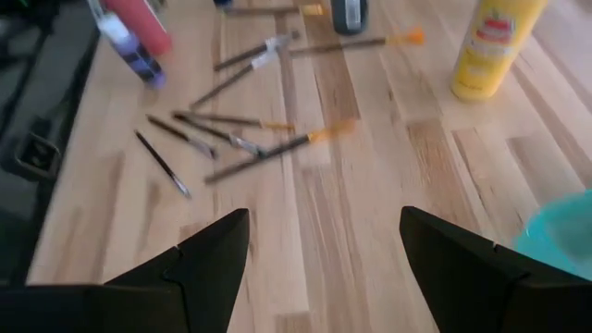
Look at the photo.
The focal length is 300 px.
Along the tool axis, the white cap sits beyond the tool tip by 0.303 m.
In the wrist view, the vertical jog that puts the tool tip in line with the small purple bottle located at <126, 44> is 0.068 m up.
Only counting the approach direction, the small purple bottle located at <126, 44> is forward of the fingertip plane by 0.315 m.
The side-to-side move that centers the gripper on the white cap is 0.244 m to the left.
The sideways correction needed to align the end effector with the small purple bottle located at <126, 44> is 0.237 m to the left.
Measured left/right from the fingertips, the yellow-and-red bottle located at <504, 18> sits 0.154 m to the right.
